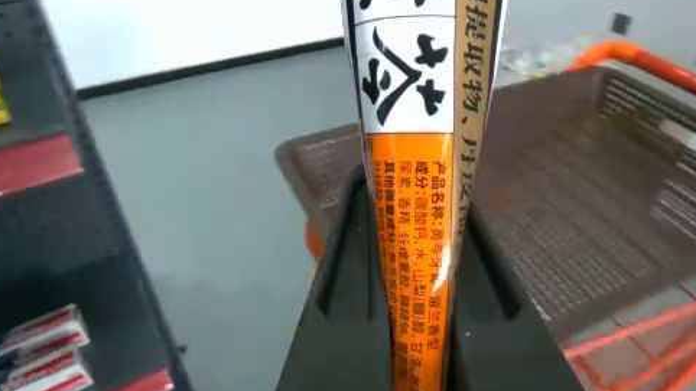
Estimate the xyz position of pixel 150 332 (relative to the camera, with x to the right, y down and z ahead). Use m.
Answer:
(-0.334, 0.234, 0.820)

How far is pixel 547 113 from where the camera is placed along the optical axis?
0.698 m

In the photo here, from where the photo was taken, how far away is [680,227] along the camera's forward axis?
1.741ft

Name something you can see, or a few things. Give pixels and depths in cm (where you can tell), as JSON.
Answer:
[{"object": "orange box", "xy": [407, 20]}, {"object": "cart", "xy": [633, 163], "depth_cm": 61.7}]

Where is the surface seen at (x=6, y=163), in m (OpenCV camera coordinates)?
(-0.336, -0.031, 0.478)

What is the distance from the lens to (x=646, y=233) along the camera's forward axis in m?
0.526

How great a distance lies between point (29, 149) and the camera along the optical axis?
48.3cm

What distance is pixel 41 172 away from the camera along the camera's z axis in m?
0.495

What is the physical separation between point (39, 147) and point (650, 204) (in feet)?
2.256

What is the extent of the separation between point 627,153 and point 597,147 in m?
0.041

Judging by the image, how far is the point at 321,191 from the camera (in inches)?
22.23

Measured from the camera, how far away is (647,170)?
604mm

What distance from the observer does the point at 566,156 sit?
0.630 metres
